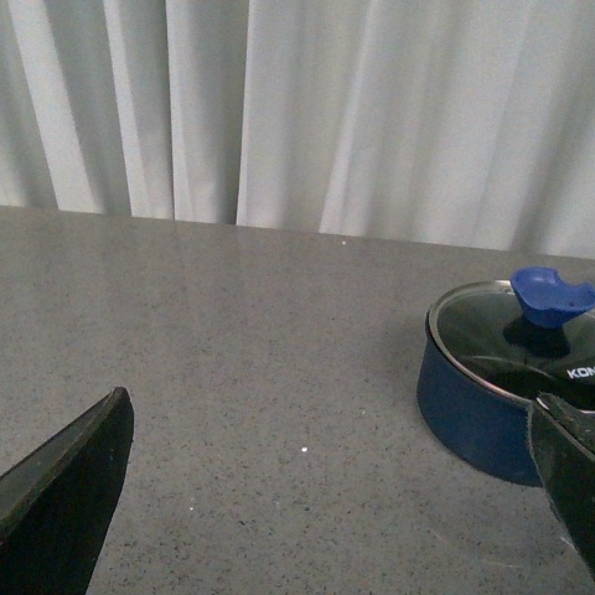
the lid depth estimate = 358 mm
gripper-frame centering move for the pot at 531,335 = 190 mm to the right; 147 mm down
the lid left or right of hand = Right
